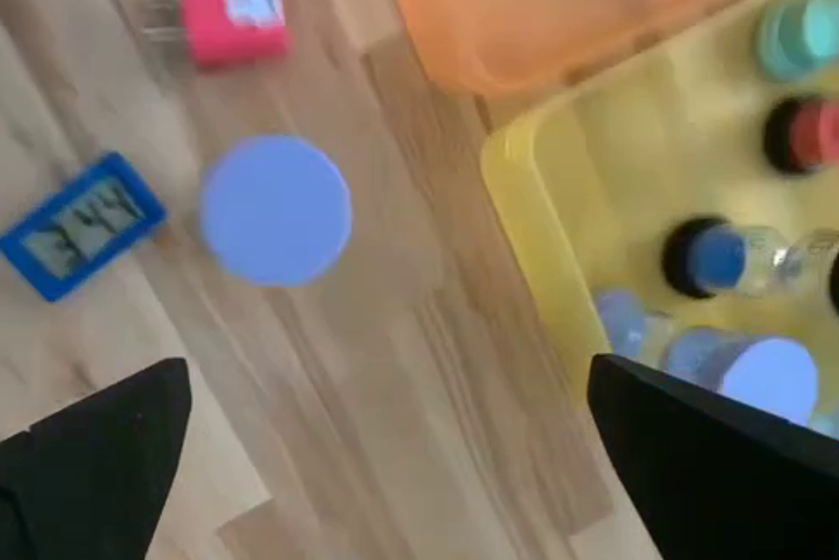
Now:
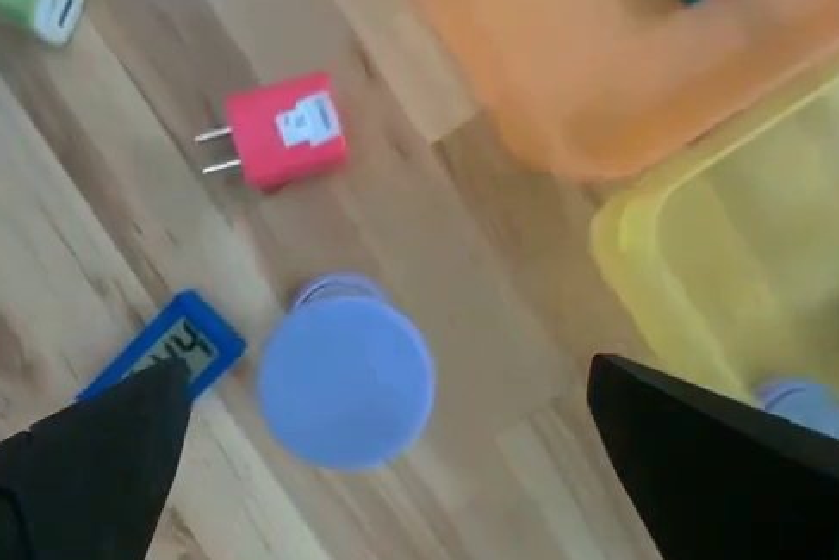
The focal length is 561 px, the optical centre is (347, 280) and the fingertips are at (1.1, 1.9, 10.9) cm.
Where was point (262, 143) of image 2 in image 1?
[207, 8]
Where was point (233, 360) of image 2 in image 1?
[154, 224]
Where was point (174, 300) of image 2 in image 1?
[101, 159]
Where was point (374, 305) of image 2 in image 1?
[310, 146]
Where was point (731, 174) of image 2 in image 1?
[593, 116]
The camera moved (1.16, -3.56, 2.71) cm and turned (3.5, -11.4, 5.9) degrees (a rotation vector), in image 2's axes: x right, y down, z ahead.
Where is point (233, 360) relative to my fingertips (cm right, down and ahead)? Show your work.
Match in image 1: (154, 224)
Lens distortion: small
Without the rotation = (154, 224) rotated by (-3.5, 11.4, -5.9) degrees = (270, 274)
Parallax in y = 274 - 360 = -86 px
Pixels from centre = 274 - 280 = -6 px
Depth = (focal length * move down - pixels from centre * move ahead) / parallax = (561 * (-3.56) - (-6) * 2.71) / (-86) = (-1997.16 - (-16.26)) / (-86) = -1980.9 / (-86) = 23.0 cm
Right of the camera = (x - centre x) * depth / focal length = (233 - 347) * 23.0 / 561 = -4.7 cm
Down from the camera = (y - centre y) * depth / focal length = (360 - 280) * 23.0 / 561 = 3.3 cm
Offset = (right, down, depth) - fingertips = (-4.7, 3.3, 23.0) - (1.1, 1.9, 10.9) = (-5.8, 1.4, 12.1) cm
Would the fingertips close on that exact spot? no
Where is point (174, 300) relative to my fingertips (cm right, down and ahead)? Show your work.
Match in image 1: (101, 159)
Lens distortion: small
Without the rotation = (101, 159) rotated by (-3.5, 11.4, -5.9) degrees = (218, 219)
Parallax in y = 219 - 300 = -81 px
Pixels from centre = 219 - 280 = -61 px
Depth = (focal length * move down - pixels from centre * move ahead) / parallax = (561 * (-3.56) - (-61) * 2.71) / (-81) = (-1997.16 - (-165.31)) / (-81) = -1831.85 / (-81) = 22.6 cm
Right of the camera = (x - centre x) * depth / focal length = (174 - 347) * 22.6 / 561 = -7.0 cm
Down from the camera = (y - centre y) * depth / focal length = (300 - 280) * 22.6 / 561 = 0.8 cm
Offset = (right, down, depth) - fingertips = (-7.0, 0.8, 22.6) - (1.1, 1.9, 10.9) = (-8.1, -1.1, 11.7) cm
Would the fingertips close on that exact spot? no
